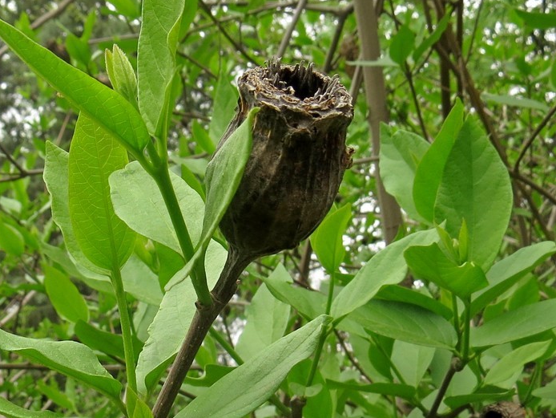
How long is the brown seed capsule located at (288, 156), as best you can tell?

3.4 centimetres

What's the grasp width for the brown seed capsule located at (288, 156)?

2.1 centimetres

